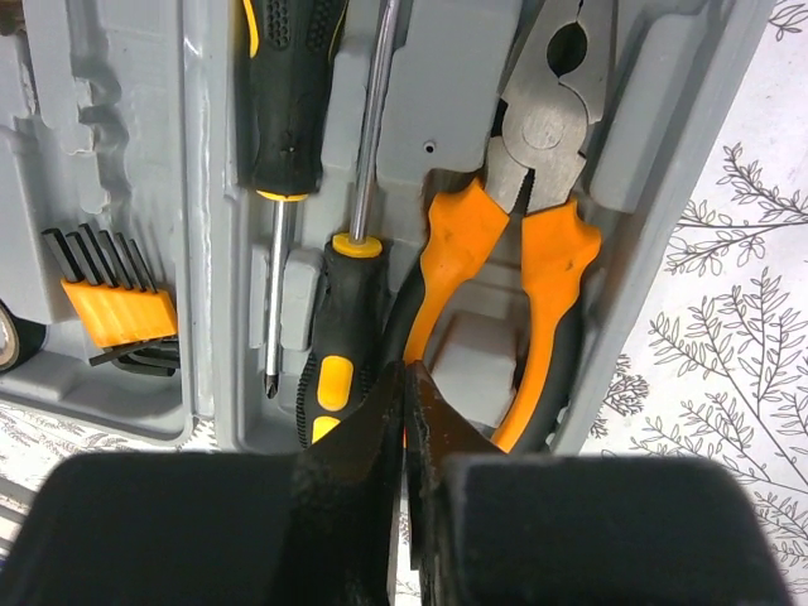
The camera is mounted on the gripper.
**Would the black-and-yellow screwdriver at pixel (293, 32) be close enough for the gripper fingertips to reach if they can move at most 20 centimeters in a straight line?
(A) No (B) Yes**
(B)

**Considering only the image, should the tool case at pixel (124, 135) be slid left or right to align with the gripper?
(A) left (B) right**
(B)

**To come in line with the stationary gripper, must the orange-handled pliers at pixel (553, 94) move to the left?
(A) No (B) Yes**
(B)

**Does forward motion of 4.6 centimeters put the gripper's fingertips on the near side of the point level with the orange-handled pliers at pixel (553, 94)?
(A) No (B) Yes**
(A)

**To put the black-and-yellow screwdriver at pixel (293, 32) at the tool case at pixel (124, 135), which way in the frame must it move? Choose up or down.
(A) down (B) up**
(A)

